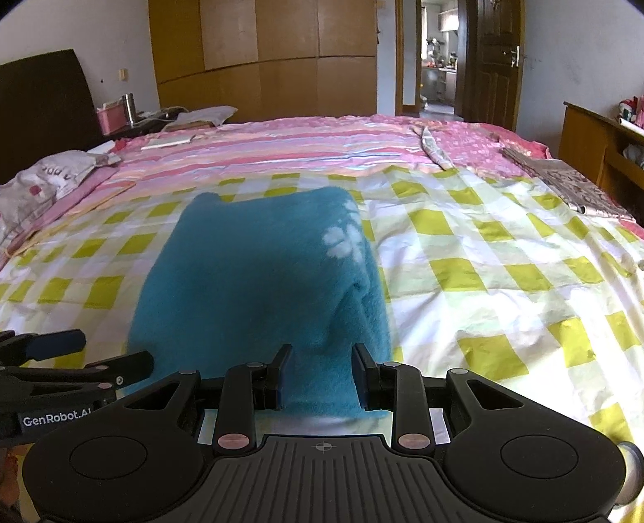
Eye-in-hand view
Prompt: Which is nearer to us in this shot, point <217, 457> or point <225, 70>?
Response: I'd say point <217, 457>.

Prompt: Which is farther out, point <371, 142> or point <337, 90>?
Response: Point <337, 90> lies farther out.

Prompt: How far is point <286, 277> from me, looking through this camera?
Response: Estimated at 0.239 m.

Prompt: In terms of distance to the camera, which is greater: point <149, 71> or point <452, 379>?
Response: I'd go with point <149, 71>.

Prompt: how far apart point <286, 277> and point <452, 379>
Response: Best guess: 0.174 m.

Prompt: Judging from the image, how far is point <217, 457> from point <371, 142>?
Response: Roughly 0.845 m.

